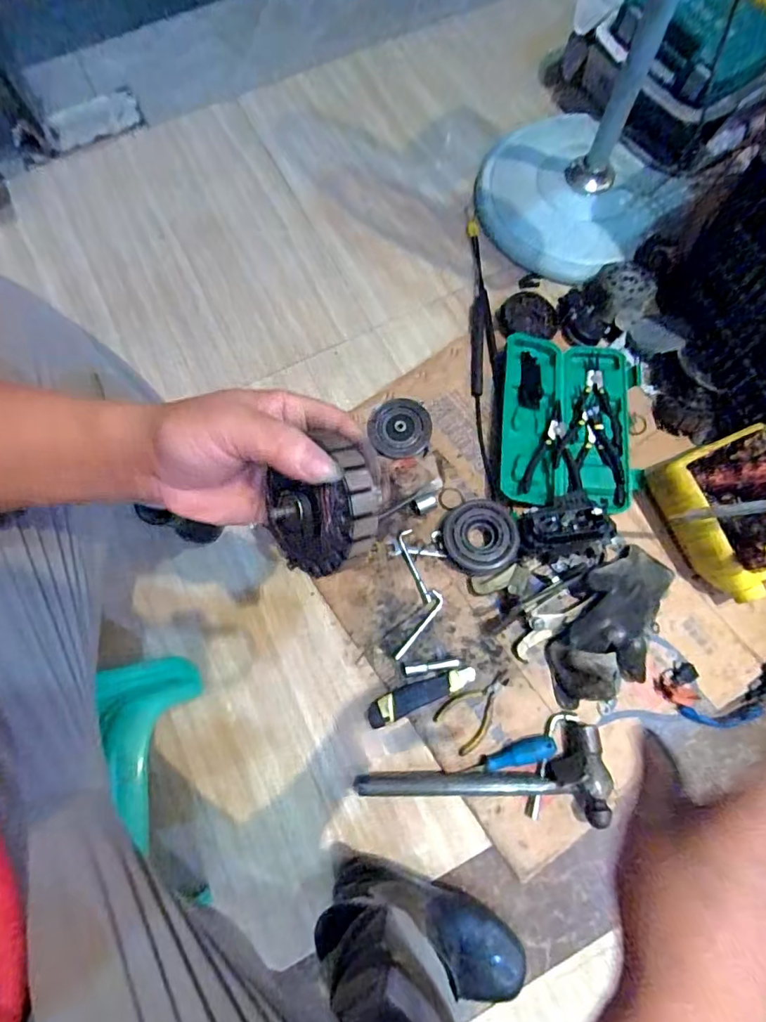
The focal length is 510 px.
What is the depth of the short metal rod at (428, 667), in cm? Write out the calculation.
Edge pixels: (403, 670), (461, 665)
Actual span across the line of sight ≈ 8.5 cm
Apparent span = √((461 - 403)² + (670 - 665)²) = 58 px
Depth = focal length · actual span / apparent span = 510 · 8.5 / 58 = 74.7 cm
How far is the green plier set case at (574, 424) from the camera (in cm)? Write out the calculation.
Edge pixels: (536, 338), (536, 507)
Actual span across the line of sight ≈ 27.3 cm
Apparent span = 507 - 338 = 169 px
Depth = focal length · actual span / apparent span = 510 · 27.3 / 169 = 82.4 cm
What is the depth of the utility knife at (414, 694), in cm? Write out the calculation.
Edge pixels: (367, 718), (474, 668)
Actual span across the line of sight ≈ 16.8 cm
Apparent span = √((474 - 367)² + (718 - 668)²) = 118 px
Depth = focal length · actual span / apparent span = 510 · 16.8 / 118 = 72.6 cm
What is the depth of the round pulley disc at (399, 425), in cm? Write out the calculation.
Edge pixels: (366, 429), (432, 429)
Actual span across the line of sight ≈ 10.8 cm
Apparent span = 432 - 366 = 66 px
Depth = focal length · actual span / apparent span = 510 · 10.8 / 66 = 83.5 cm
